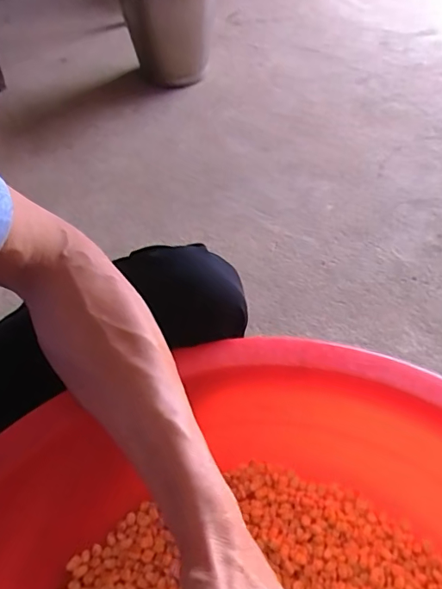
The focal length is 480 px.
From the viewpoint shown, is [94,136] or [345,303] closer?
[345,303]

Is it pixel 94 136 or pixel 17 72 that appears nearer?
pixel 94 136

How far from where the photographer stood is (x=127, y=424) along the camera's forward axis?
0.313 meters

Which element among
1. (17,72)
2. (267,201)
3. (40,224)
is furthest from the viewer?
(17,72)

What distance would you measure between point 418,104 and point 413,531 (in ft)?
4.458

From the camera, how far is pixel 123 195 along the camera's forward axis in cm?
122.0

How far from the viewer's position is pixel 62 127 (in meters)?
1.364

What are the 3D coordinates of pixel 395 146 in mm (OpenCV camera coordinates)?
(464, -392, 1277)

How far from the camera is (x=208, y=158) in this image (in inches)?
50.33

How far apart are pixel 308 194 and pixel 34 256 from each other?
3.124 feet

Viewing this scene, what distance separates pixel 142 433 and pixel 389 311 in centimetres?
79.5

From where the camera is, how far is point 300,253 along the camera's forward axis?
1.076m

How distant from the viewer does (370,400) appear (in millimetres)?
386

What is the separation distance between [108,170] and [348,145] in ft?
2.113

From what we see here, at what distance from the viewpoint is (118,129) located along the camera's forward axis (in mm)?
1336

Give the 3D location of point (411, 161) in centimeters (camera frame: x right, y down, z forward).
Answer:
(49.8, -34.7, 125.2)

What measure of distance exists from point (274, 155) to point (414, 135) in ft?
1.299

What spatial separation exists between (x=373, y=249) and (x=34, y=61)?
1252mm

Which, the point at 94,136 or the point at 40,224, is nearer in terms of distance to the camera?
the point at 40,224

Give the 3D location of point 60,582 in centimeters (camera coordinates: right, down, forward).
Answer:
(-13.3, 23.9, 39.5)

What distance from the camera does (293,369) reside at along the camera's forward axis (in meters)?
0.386

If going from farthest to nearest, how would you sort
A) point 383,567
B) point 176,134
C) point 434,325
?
point 176,134 → point 434,325 → point 383,567

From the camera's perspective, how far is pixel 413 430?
0.381 m
